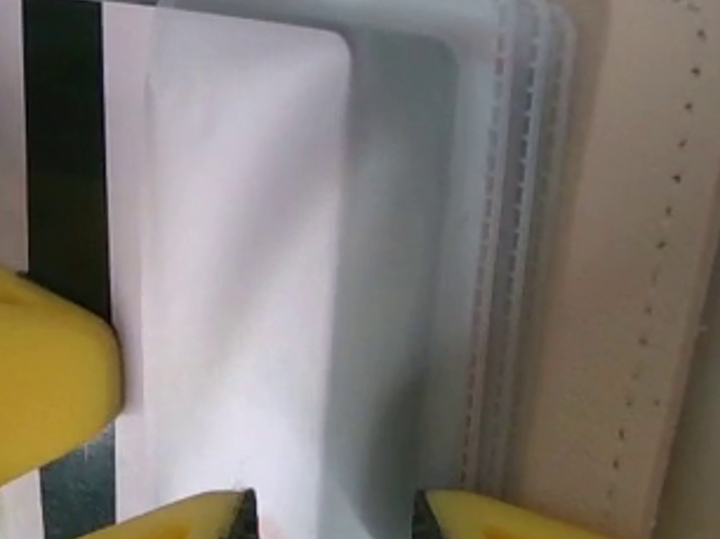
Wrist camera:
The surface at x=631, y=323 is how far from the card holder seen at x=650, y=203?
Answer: 0.011 m.
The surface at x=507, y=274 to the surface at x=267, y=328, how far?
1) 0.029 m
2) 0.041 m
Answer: 1)
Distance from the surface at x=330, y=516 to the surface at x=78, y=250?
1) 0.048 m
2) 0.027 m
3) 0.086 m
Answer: 1)
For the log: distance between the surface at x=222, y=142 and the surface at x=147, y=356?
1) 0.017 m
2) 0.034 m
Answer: 2)
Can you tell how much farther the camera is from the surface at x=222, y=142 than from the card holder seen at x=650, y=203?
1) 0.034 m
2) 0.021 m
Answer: 2)
